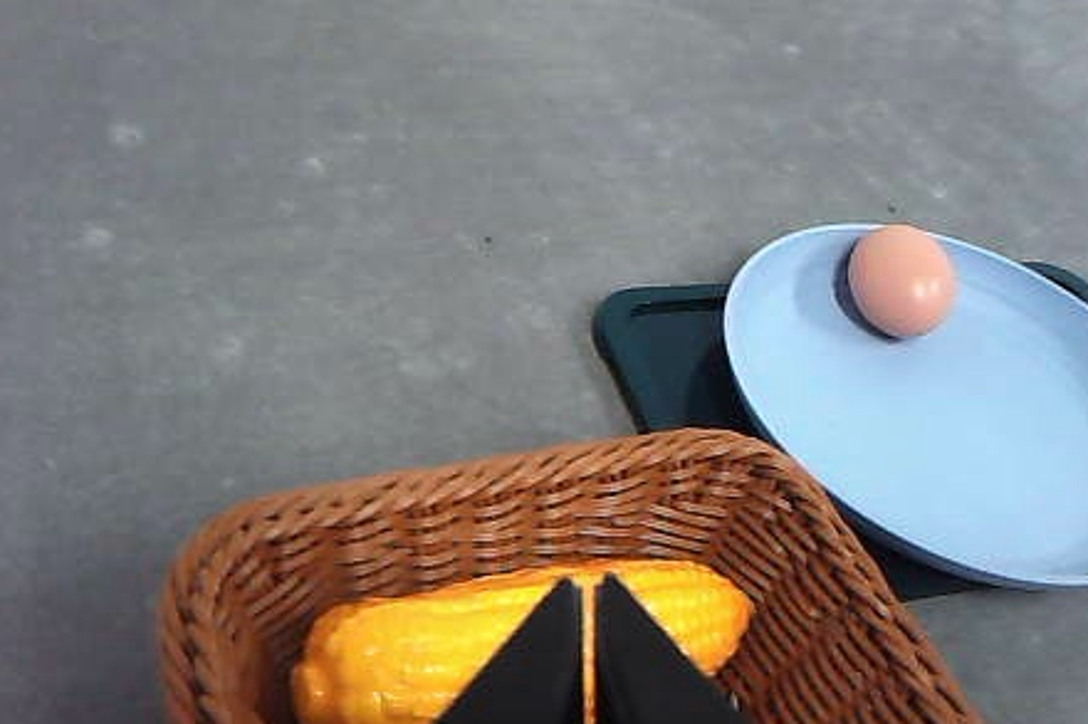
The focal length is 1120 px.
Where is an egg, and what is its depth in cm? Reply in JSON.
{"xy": [898, 273], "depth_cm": 50.4}
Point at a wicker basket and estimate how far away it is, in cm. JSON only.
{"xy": [837, 675], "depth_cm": 33.5}
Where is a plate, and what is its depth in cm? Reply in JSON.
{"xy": [1020, 446], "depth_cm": 48.9}
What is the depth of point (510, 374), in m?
0.459
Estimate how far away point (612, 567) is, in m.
0.334
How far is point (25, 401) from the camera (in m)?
0.395
